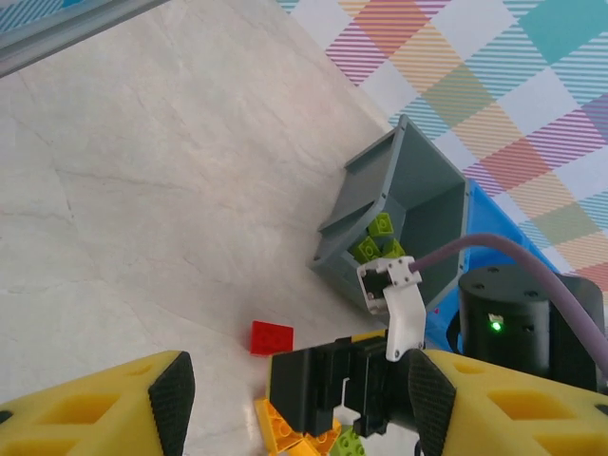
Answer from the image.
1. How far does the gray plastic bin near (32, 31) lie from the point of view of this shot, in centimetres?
39.1 cm
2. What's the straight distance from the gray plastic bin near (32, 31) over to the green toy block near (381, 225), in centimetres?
47.8 cm
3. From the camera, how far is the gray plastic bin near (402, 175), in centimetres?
58.5 cm
